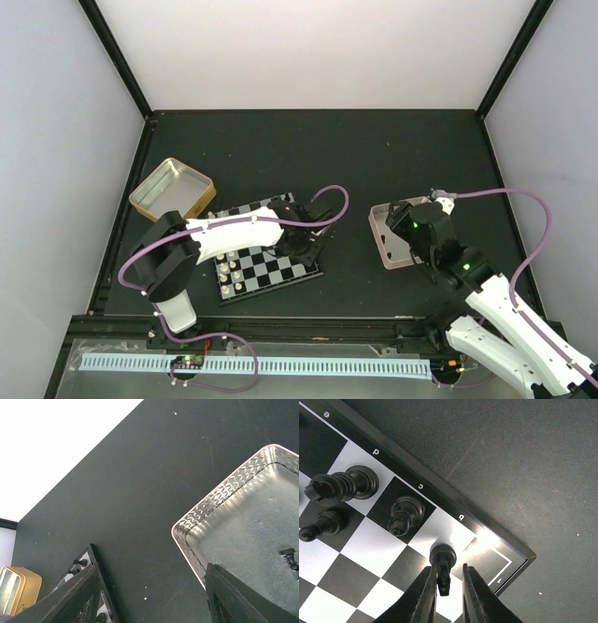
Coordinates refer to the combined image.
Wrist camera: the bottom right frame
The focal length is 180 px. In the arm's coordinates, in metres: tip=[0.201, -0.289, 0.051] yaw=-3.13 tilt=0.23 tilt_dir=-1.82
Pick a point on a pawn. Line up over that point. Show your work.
Pawn: pixel (323, 524)
Going straight down, the gripper lands at: (450, 575)
Offset right in the image ≈ -0.070 m
Offset up in the image ≈ 0.025 m
Image right, in the arm's axes = (cos(yaw), sin(yaw)) = (cos(-3.13), sin(-3.13)) = (-1.000, -0.012)
Image up, in the arm's axes = (-sin(yaw), cos(yaw)) = (0.012, -1.000)
Move = offset right × image right + offset up × image up = -0.070 × (-1.000, -0.012) + 0.025 × (0.012, -1.000) = (0.070, -0.024) m
New position = tip + move = (0.201, -0.289) + (0.070, -0.024) = (0.271, -0.313) m
Length of the move = √(0.070² + (-0.024)²) = 0.074 m
Already lined up (within 0.02 m)? 0.074 ≥ 0.02, so no
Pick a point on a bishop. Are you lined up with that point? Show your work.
Bishop: pixel (406, 513)
Going straight down, the gripper lands at: (450, 575)
Offset right in the image ≈ -0.023 m
Offset up in the image ≈ 0.032 m
Image right, in the arm's axes = (cos(yaw), sin(yaw)) = (cos(-3.13), sin(-3.13)) = (-1.000, -0.012)
Image up, in the arm's axes = (-sin(yaw), cos(yaw)) = (0.012, -1.000)
Move = offset right × image right + offset up × image up = -0.023 × (-1.000, -0.012) + 0.032 × (0.012, -1.000) = (0.023, -0.032) m
New position = tip + move = (0.201, -0.289) + (0.023, -0.032) = (0.224, -0.321) m
Length of the move = √(0.023² + (-0.032)²) = 0.039 m
Lined up (within 0.02 m)? 0.039 ≥ 0.02, so no
